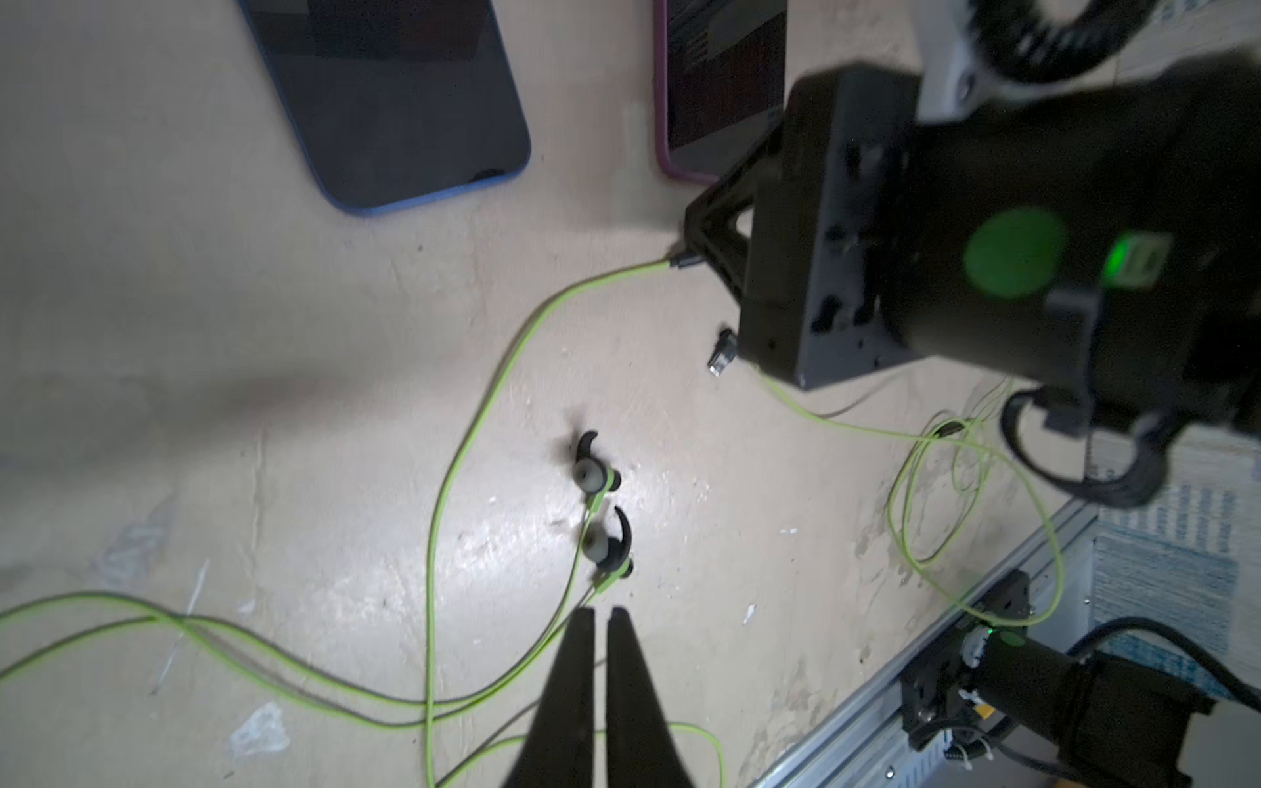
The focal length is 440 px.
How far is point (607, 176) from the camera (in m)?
0.18
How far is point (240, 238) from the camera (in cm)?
12.7
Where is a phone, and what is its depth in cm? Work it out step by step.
Location: (391, 77)
Opposite edges: (287, 113), (505, 53)
Size in the image = √((505 - 287)² + (113 - 53)²) = 226 px
Actual size ≈ 6.9 cm
Depth = focal length · actual size / size in the image = 440 · 6.9 / 226 = 13.4 cm
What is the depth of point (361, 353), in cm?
14.4
